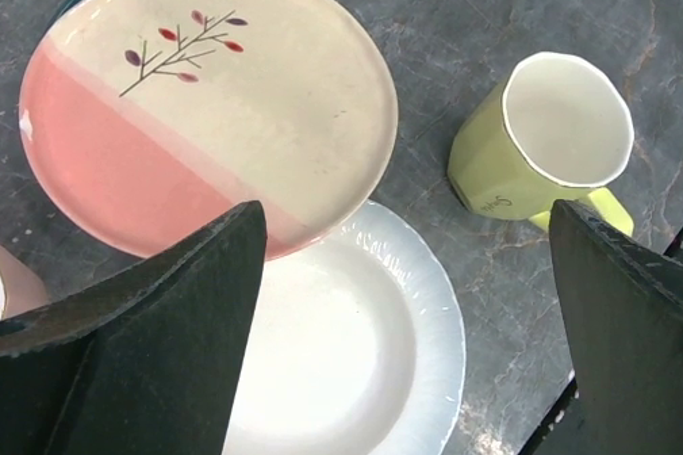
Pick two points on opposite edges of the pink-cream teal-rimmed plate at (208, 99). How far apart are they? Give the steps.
True size ≈ 20.7 cm
Edge pixels: (19, 107), (396, 111)
Apparent size = √((396 - 19)² + (111 - 107)²) = 377 px
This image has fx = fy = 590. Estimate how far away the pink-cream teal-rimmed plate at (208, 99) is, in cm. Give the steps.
Distance = focal length · true size / apparent size = 590 · 20.7 / 377 = 32.4 cm
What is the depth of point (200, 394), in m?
0.103
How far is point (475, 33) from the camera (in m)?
0.467
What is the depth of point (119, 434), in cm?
7.4
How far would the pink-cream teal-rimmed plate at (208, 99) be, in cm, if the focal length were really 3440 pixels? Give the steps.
Distance = focal length · true size / apparent size = 3440 · 20.7 / 377 = 188.9 cm
